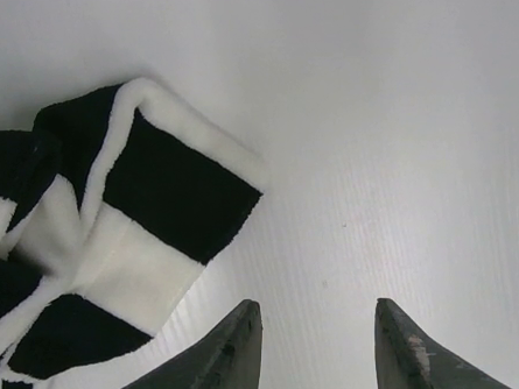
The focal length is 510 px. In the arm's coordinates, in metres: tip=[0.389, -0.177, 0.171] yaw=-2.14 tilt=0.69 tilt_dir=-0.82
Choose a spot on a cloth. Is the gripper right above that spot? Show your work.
Cloth: pixel (135, 186)
Spot straight below the gripper: (266, 220)
Error right in the picture ≈ -0.071 m
Error up in the picture ≈ 0.024 m
Picture right, in the arm's axes = (cos(yaw), sin(yaw)) = (cos(-2.14), sin(-2.14)) = (-0.539, -0.842)
Picture up, in the arm's axes = (-sin(yaw), cos(yaw)) = (0.842, -0.539)
Move = error right × picture right + error up × picture up = -0.071 × (-0.539, -0.842) + 0.024 × (0.842, -0.539) = (0.058, 0.047) m
Target = tip + move = (0.389, -0.177) + (0.058, 0.047) = (0.447, -0.130) m
Length of the move = √(0.058² + 0.047²) = 0.075 m
Lined up (within 0.02 m)? 0.075 ≥ 0.02, so no
